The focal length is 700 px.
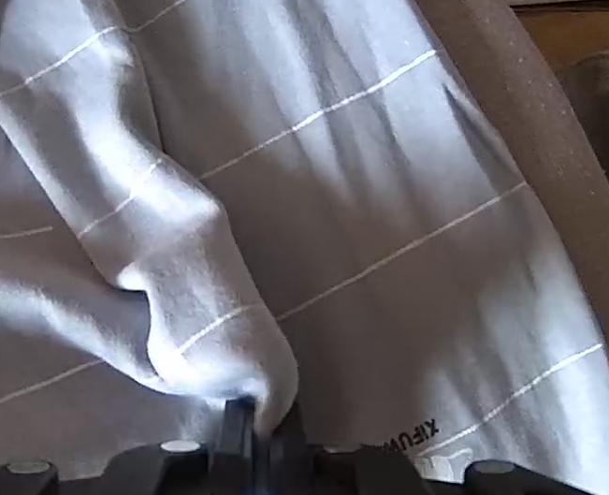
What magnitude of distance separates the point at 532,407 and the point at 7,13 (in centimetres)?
17.0

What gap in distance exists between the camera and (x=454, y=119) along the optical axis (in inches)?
6.77

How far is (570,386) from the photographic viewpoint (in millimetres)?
162

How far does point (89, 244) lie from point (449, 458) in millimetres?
100

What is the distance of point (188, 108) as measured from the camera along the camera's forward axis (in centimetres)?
17.7

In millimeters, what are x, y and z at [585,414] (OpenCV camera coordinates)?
(69, 41, 160)

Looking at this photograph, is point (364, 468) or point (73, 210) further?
point (73, 210)

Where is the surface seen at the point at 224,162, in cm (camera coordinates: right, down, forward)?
(-2.0, -2.1, 17.5)

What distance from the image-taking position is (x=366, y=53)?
179mm

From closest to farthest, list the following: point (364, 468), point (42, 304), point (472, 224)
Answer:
point (364, 468) → point (42, 304) → point (472, 224)

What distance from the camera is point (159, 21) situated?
181mm

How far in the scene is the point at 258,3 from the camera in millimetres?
179

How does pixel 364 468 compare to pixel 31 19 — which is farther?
pixel 31 19

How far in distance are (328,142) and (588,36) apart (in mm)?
623

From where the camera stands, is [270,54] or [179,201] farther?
[270,54]

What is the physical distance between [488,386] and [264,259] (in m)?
0.064

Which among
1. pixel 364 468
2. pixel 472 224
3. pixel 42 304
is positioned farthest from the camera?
pixel 472 224

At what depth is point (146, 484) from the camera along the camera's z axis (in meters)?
0.087

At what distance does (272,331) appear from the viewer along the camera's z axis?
0.143m

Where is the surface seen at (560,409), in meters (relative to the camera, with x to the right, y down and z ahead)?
(0.063, 0.040, 0.162)

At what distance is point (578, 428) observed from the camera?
16.0 centimetres

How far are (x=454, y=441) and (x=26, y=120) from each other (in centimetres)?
13.2

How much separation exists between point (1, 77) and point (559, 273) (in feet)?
0.494
